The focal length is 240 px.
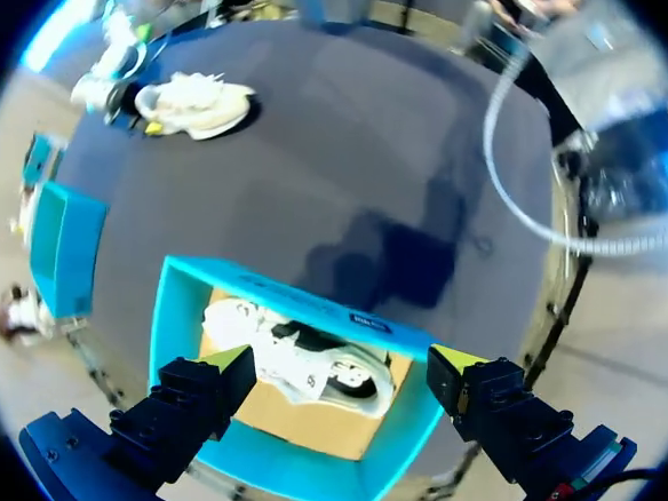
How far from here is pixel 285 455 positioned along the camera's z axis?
0.30 meters

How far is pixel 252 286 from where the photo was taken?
268 mm

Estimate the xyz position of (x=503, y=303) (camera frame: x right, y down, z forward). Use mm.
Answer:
(310, 96, 356)

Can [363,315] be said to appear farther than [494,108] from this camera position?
No

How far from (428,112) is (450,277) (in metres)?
0.31

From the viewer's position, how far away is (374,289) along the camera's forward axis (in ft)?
1.21

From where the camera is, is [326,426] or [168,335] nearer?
[168,335]

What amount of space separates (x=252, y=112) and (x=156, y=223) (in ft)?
0.96

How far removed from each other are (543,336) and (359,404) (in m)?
1.62

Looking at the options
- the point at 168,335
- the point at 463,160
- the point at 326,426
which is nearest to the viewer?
the point at 168,335

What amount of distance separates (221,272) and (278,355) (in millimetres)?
124

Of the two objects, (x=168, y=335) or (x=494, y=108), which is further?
(x=494, y=108)

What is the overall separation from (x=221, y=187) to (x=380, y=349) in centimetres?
38.1

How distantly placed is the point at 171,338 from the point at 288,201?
0.28m

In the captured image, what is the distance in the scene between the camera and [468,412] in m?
0.06

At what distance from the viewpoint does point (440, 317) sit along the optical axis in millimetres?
360

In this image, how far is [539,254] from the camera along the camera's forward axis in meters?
0.36

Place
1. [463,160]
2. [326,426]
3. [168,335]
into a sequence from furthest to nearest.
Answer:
[463,160], [326,426], [168,335]

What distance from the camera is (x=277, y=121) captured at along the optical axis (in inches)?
15.64

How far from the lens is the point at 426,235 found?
1.217 ft

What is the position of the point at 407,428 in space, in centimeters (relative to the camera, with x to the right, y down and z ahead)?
(10.2, 25.0, 26.2)

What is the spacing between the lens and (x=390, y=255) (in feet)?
1.22

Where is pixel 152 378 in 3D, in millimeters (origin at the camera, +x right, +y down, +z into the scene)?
(-257, 175, 232)
